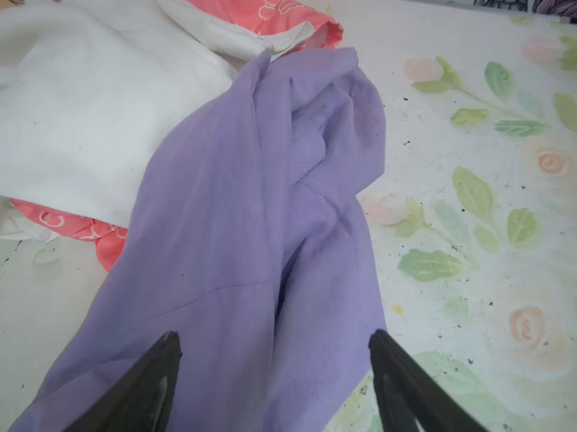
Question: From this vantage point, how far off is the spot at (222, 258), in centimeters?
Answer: Around 14.7 cm.

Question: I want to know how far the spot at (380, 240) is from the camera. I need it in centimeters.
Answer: Around 23.9 cm.

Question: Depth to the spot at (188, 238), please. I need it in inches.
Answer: Around 5.7 in.

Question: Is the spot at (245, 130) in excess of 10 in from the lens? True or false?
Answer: False.

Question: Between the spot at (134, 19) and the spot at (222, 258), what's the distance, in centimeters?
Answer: Around 18.5 cm.

